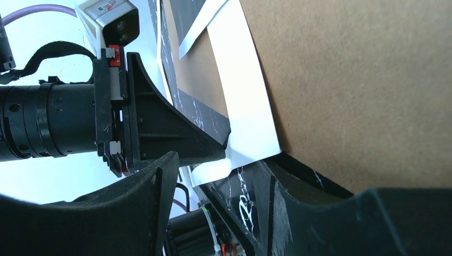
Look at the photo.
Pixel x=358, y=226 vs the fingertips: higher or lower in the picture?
Lower
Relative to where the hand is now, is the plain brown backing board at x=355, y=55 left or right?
Right
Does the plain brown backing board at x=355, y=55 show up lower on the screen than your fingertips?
No
